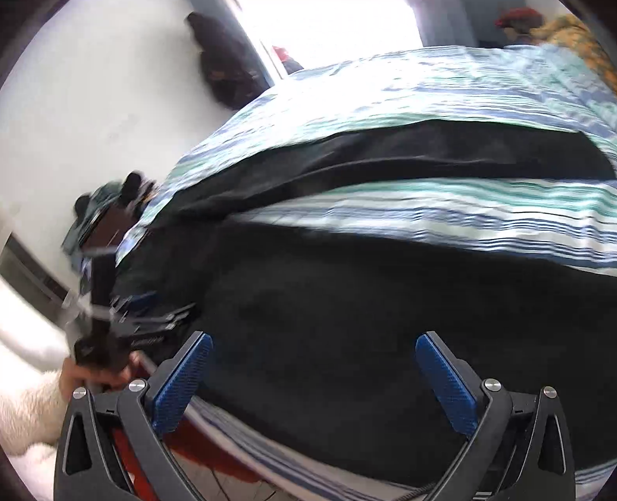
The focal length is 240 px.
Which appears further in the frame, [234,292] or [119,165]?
[119,165]

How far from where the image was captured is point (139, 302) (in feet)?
0.772

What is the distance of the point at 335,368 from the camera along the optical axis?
0.465 feet

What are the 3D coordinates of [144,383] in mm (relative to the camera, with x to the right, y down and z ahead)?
(-59, 46, 61)

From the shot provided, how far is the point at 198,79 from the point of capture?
1.899 metres

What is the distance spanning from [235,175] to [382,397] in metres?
0.452

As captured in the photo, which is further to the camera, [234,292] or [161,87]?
[161,87]

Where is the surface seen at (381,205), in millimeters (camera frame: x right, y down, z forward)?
(74, -47, 237)

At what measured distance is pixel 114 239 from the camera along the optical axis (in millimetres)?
1157

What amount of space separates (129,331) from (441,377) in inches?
10.32

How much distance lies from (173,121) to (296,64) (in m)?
1.914

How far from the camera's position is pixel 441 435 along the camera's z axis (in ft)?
0.282

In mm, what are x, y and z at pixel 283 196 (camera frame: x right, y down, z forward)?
(-34, -73, 322)

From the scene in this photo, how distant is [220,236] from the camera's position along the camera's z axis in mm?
311

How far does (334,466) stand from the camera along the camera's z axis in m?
0.101

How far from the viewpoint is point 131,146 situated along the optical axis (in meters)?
1.523

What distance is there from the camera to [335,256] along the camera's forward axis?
8.19 inches

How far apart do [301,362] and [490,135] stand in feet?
1.250

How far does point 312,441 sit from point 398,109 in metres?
0.531

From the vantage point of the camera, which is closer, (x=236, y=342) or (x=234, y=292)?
(x=236, y=342)

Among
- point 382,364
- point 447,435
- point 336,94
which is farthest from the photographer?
point 336,94

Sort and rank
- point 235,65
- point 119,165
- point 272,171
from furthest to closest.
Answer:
point 235,65 > point 119,165 > point 272,171

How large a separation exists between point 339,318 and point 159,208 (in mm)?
685
